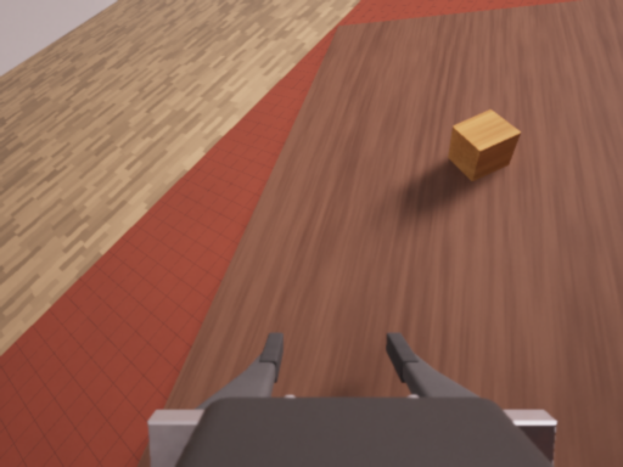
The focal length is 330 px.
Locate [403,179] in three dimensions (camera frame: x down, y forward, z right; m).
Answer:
(-0.040, 0.239, 0.067)

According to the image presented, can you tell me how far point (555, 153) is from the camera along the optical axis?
0.725 feet

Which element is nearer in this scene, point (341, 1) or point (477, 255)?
point (477, 255)

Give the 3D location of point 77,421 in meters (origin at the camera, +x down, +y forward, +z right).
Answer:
(0.112, 0.195, -0.140)

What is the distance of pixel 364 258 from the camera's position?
21.0 cm

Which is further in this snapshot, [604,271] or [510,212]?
[510,212]

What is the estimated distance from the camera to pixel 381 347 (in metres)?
0.178

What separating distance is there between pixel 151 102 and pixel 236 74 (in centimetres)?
61.3

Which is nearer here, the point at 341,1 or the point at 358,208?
the point at 358,208

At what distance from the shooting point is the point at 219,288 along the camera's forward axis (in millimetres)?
222

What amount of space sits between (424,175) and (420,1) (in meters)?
0.275

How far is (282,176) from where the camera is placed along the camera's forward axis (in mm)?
269

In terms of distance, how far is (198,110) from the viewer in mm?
2015

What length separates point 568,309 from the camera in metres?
0.167

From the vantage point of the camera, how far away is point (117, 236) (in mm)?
1549

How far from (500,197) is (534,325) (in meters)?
0.084

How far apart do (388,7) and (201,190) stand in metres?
0.317
